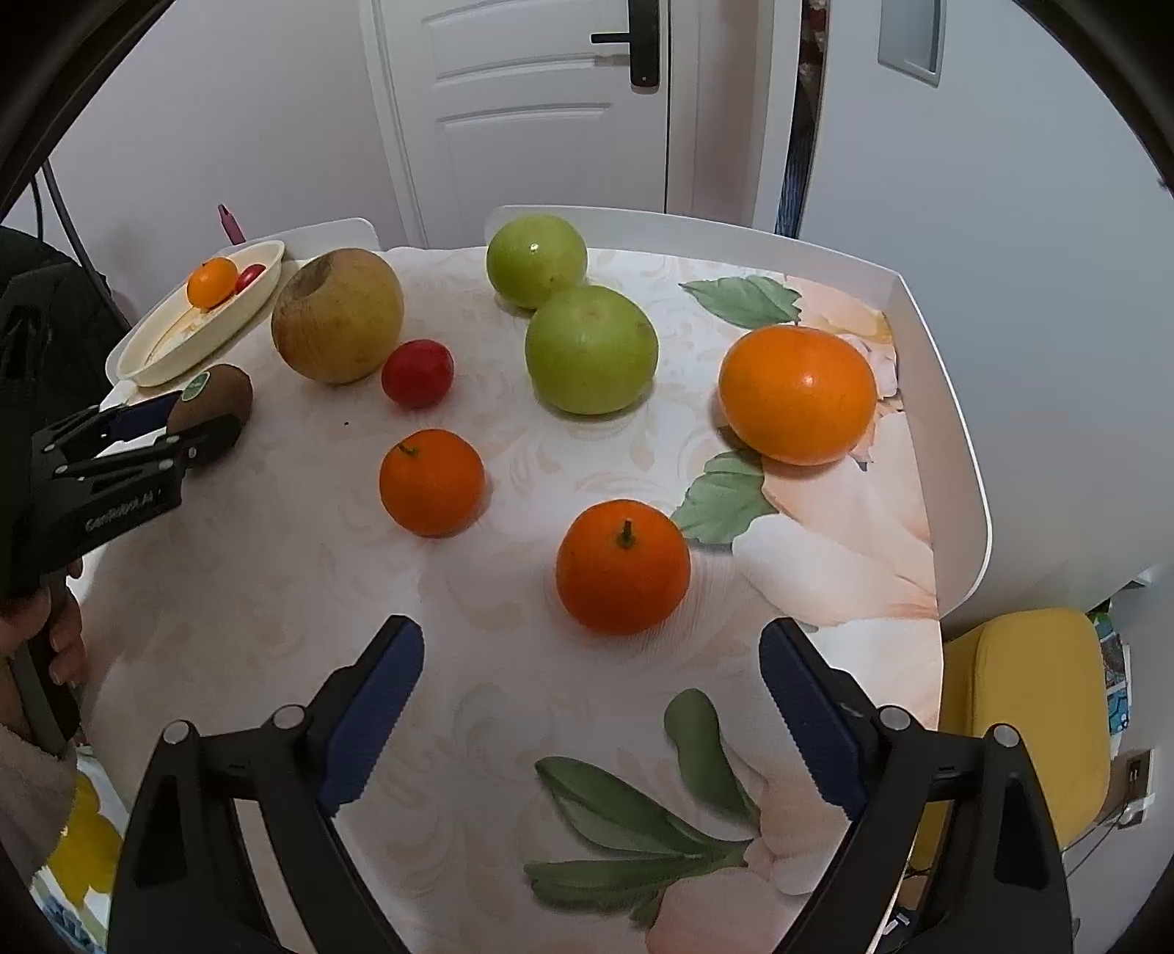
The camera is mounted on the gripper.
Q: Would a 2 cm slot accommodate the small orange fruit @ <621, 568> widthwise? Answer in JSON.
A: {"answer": false}
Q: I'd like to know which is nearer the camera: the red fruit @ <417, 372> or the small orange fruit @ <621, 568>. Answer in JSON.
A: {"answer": "small orange fruit"}
